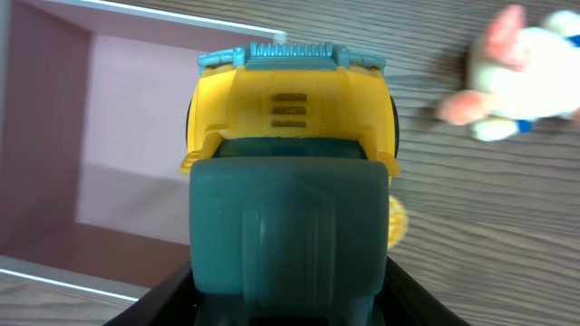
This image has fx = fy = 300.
* **which nearer the spot at pixel (x=217, y=57) or the spot at pixel (x=343, y=23):** spot at pixel (x=217, y=57)
* **the spot at pixel (x=412, y=177) distance from viewpoint (inches):** 10.6
* **lens-to-spot at pixel (x=529, y=88) distance (inches):** 7.9
* **the spot at pixel (x=565, y=36) vs the spot at pixel (x=471, y=219) nearer:** spot at pixel (x=565, y=36)
* **the spot at pixel (x=326, y=74) observed depth (inches):** 2.9
* **direct distance the spot at pixel (x=471, y=219)–the spot at pixel (x=529, y=88) (inches):** 4.9
